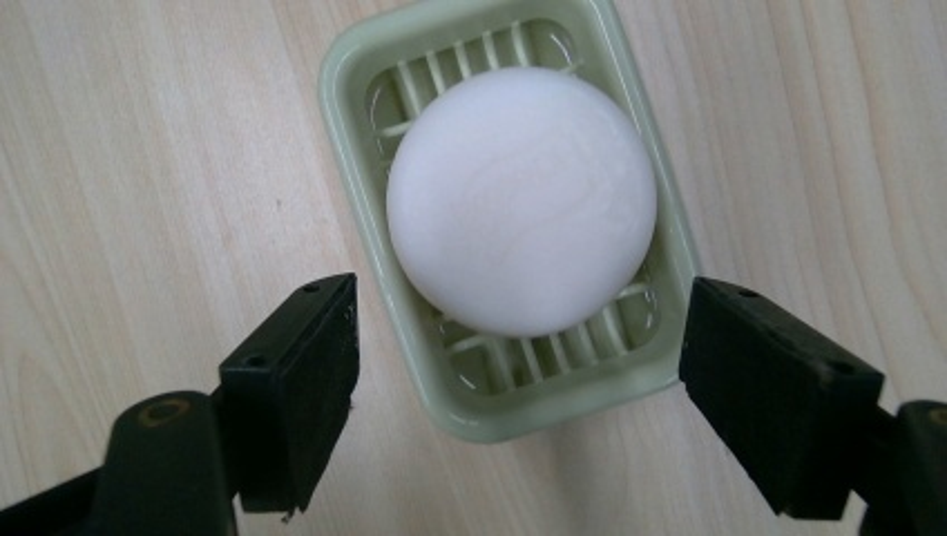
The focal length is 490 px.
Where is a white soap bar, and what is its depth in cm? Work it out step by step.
Pixel: (523, 204)
Edges: (400, 262), (640, 142)
Apparent size = sqrt((640 - 400)^2 + (262 - 142)^2) = 268 px
Real size ≈ 6.2 cm
Depth = focal length * real size / apparent size = 490 * 6.2 / 268 = 11.3 cm
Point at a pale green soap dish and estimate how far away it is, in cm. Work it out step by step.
Pixel: (501, 385)
Edges: (370, 252), (664, 154)
Apparent size = sqrt((664 - 370)^2 + (252 - 154)^2) = 310 px
Real size ≈ 8.5 cm
Depth = focal length * real size / apparent size = 490 * 8.5 / 310 = 13.4 cm
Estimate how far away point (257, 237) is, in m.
0.169
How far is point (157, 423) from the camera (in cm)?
6.1
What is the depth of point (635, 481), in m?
0.168
